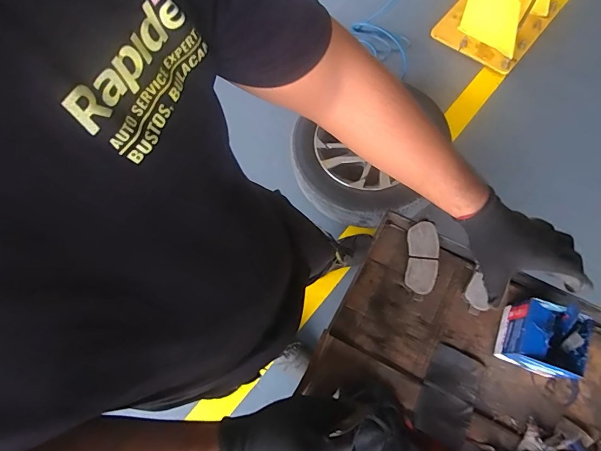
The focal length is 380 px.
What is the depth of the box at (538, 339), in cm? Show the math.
Edge pixels: (498, 329), (588, 349)
True size ≈ 12.0 cm
Size in the image = sqrt((588 - 498)^2 + (349 - 329)^2) = 92 px
Distance = focal length * true size / size in the image = 380 * 12.0 / 92 = 49.6 cm
